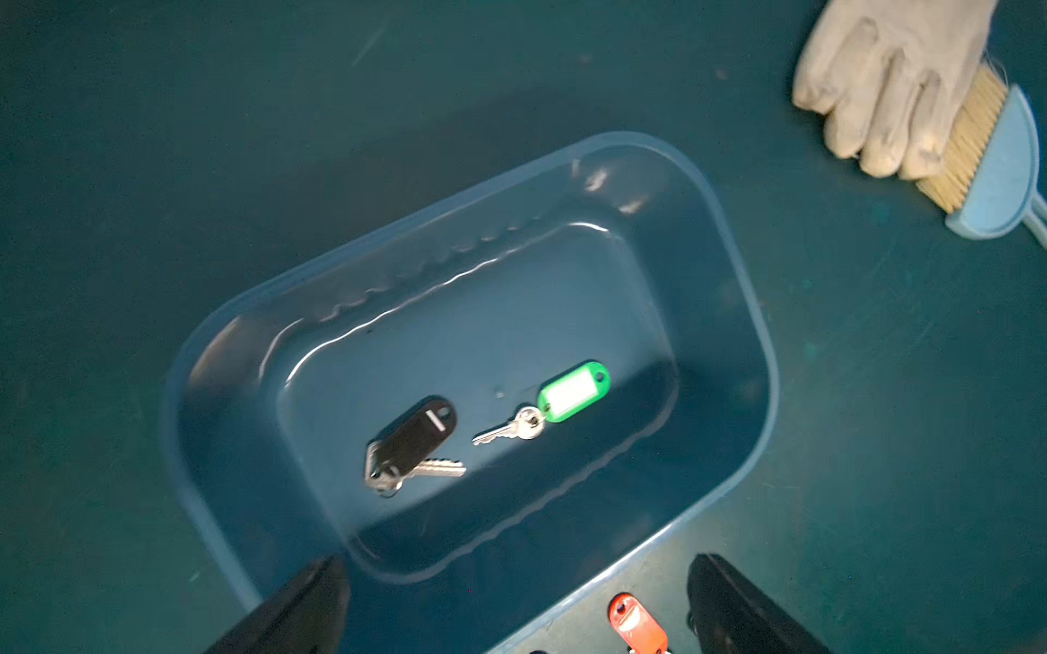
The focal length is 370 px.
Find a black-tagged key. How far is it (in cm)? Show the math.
Position in the image: (405, 448)
Opposite edges: (400, 423), (429, 454)
Apparent span = sqrt((429 - 400)^2 + (454 - 423)^2) = 42 px
Physical span: about 2.3 cm
Distance = focal length * physical span / apparent span = 370 * 2.3 / 42 = 20.3 cm
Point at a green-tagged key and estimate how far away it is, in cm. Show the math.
Position in the image: (565, 396)
Opposite edges: (541, 410), (608, 372)
Apparent span = sqrt((608 - 541)^2 + (410 - 372)^2) = 77 px
Physical span: about 4.8 cm
Distance = focal length * physical span / apparent span = 370 * 4.8 / 77 = 23.1 cm
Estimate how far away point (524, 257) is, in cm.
21.5
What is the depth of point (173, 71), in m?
0.18
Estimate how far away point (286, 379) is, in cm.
19.0
